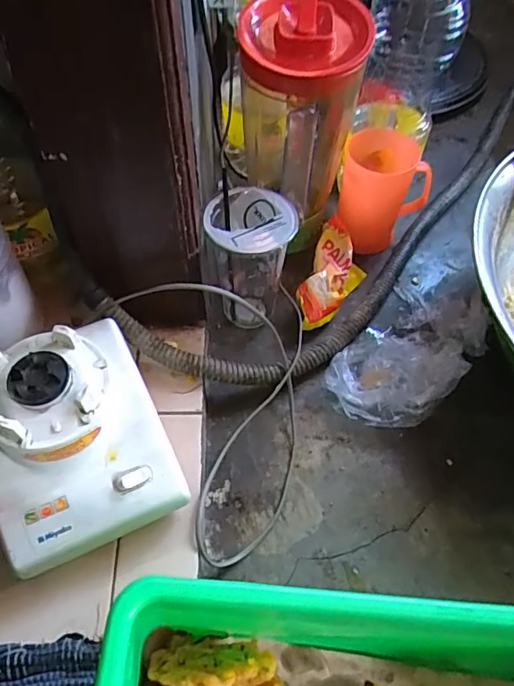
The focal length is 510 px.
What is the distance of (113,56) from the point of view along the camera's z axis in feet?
1.436

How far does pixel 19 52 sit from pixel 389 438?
0.501 meters

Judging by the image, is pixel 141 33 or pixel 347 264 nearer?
pixel 141 33

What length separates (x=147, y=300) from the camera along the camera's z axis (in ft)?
1.627

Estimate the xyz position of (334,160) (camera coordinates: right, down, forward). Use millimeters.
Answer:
(89, -211, 590)

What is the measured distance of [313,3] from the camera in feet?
1.466

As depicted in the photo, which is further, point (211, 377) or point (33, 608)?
point (211, 377)

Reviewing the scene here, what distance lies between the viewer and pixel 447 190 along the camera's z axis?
704 millimetres

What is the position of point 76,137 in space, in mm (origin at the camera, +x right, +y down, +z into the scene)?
(-208, -236, 580)

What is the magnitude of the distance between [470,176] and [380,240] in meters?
0.178

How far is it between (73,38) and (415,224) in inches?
18.03

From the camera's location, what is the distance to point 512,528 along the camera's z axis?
498 millimetres

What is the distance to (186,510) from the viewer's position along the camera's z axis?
0.453 m

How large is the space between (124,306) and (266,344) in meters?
0.173

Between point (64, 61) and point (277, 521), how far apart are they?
457 mm

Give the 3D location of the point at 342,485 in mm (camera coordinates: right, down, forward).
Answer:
(85, 143, 511)

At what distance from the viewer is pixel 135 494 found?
1.357ft

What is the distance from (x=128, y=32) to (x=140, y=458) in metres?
0.345

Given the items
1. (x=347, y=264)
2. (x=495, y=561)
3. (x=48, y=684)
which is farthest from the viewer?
(x=347, y=264)

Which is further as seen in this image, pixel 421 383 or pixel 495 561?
pixel 421 383

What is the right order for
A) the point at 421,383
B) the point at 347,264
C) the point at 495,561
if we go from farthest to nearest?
the point at 347,264
the point at 421,383
the point at 495,561

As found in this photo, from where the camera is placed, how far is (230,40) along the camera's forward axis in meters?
0.470

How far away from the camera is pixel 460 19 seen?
51.7cm
